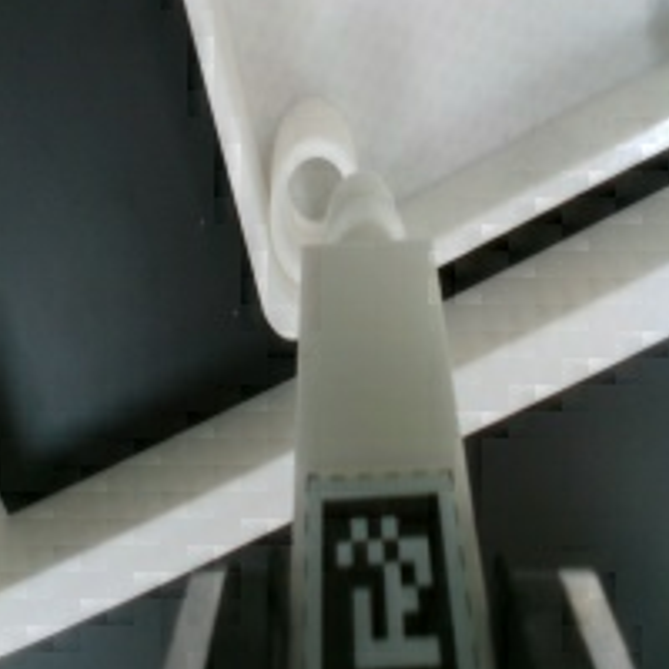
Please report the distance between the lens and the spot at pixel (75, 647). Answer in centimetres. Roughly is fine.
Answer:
28
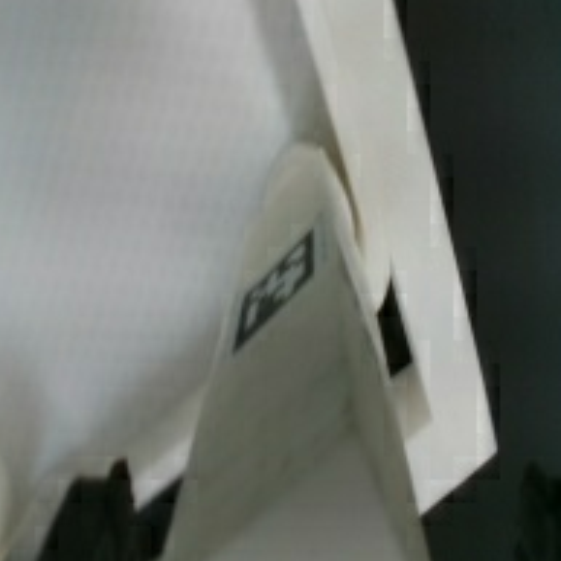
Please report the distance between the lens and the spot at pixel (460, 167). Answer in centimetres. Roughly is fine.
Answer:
18
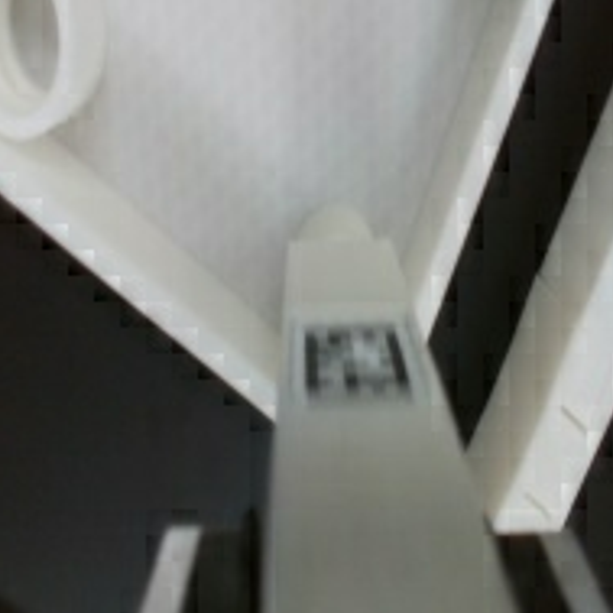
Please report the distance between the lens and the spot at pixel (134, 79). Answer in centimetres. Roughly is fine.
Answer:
17
